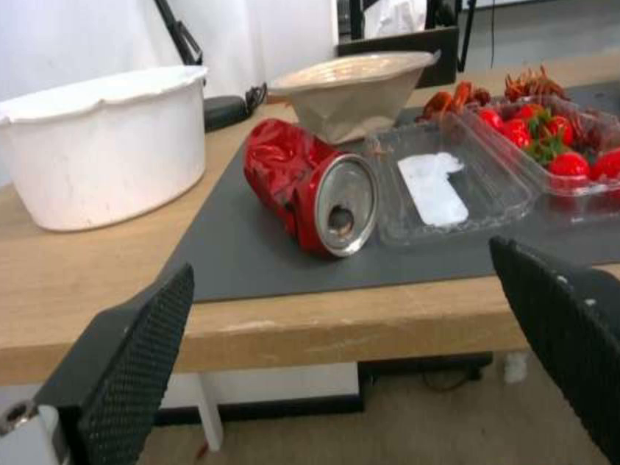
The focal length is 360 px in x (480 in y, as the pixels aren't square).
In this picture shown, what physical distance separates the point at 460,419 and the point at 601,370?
111.4 centimetres

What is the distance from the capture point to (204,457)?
3.468 feet

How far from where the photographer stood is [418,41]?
664mm

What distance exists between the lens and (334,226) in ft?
0.815

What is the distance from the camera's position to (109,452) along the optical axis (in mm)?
77

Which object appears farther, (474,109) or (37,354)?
(474,109)

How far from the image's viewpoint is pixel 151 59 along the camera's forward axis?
79.6 cm

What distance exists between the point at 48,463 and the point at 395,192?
27.3cm

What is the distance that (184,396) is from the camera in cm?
112.7

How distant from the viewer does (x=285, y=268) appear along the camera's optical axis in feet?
0.832

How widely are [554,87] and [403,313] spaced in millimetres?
342

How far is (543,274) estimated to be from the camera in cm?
8.9

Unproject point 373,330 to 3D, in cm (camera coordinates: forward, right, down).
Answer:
(20.4, 3.6, 4.2)

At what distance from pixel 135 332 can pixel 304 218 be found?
16.0 centimetres

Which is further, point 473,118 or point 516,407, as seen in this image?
point 516,407

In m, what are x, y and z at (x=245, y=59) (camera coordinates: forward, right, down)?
(0.789, -0.143, -0.285)

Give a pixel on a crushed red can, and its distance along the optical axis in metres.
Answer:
(310,187), 0.237 metres

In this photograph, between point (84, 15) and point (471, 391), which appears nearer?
point (84, 15)
